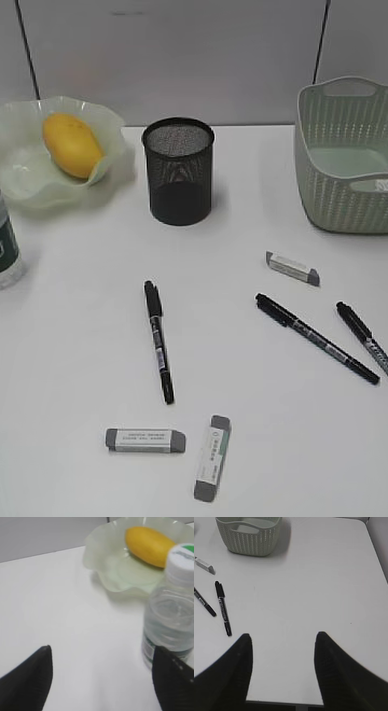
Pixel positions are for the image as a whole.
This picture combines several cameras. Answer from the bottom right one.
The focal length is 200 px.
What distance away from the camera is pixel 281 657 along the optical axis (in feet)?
1.160

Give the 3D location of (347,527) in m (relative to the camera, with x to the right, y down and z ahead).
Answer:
(0.176, -0.269, 0.613)

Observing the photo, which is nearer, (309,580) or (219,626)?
(219,626)

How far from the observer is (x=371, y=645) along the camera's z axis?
0.386 metres

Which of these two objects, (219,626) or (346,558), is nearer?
(219,626)

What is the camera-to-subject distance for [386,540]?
53.7 cm

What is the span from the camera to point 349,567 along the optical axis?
510 mm

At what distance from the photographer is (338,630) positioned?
398 mm

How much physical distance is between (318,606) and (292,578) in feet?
0.320

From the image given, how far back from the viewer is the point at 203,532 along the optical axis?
0.532 meters

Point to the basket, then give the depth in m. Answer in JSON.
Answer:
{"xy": [249, 533], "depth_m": 0.435}

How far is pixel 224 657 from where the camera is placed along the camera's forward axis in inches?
3.53

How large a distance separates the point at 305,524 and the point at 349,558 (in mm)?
180

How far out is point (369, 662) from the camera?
367 mm

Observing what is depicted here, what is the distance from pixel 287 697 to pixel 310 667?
0.064 metres

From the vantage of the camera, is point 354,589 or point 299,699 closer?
point 299,699

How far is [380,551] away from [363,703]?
0.586 metres

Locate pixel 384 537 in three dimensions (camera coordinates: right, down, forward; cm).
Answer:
(25.6, -20.9, 54.7)
